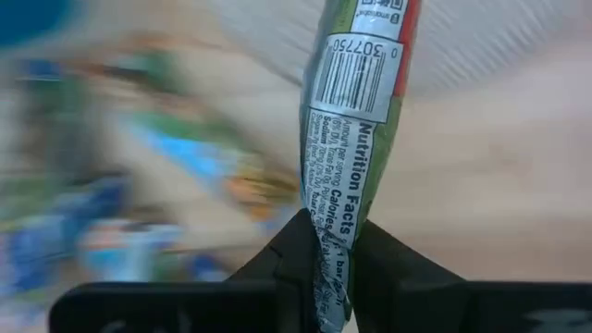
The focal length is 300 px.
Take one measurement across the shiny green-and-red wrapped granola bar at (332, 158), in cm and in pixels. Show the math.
Physical size ≈ 2.3 cm
Edge pixels: (301, 153), (384, 168)
Apparent size = √((384 − 301)² + (168 − 153)²) = 84 px
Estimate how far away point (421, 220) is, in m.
0.156
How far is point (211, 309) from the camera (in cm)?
3.6
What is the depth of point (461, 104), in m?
0.148
